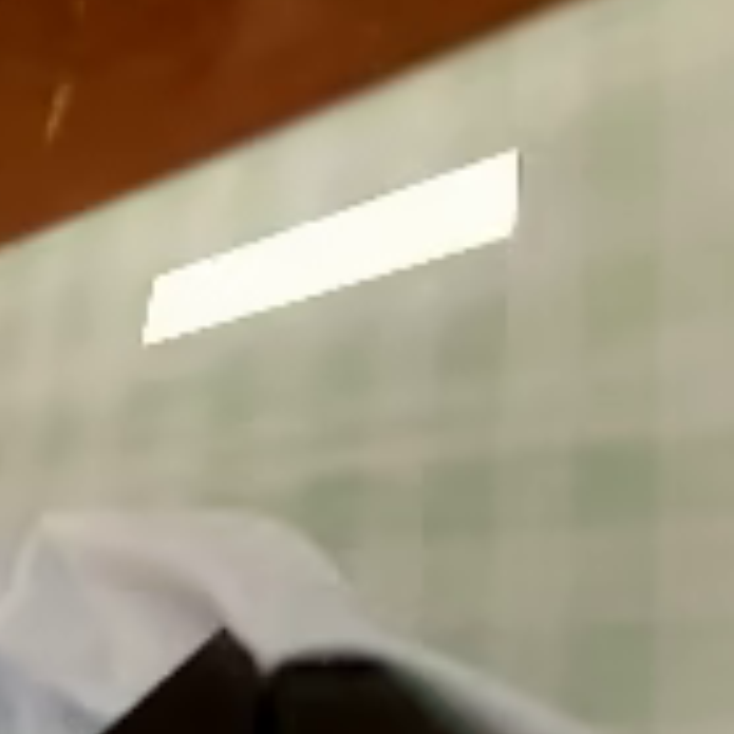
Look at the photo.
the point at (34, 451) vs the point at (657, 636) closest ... point at (657, 636)
